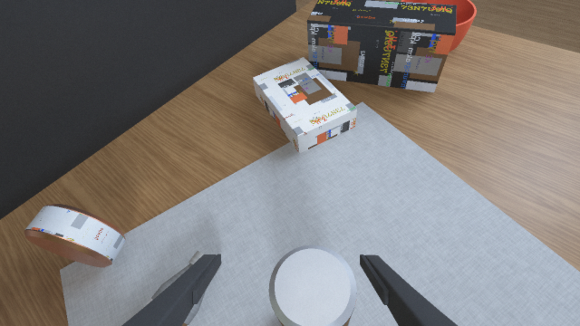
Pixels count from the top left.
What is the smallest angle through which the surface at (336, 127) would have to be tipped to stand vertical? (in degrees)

0 degrees

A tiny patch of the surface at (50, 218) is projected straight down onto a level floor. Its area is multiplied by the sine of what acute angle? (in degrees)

89 degrees

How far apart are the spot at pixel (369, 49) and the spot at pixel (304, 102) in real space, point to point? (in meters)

0.13 m

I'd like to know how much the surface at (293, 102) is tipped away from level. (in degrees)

0 degrees

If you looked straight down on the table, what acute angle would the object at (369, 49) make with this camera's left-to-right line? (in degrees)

18 degrees

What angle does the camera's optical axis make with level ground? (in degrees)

53 degrees

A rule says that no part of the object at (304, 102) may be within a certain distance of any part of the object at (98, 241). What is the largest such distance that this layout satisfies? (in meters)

0.23 m

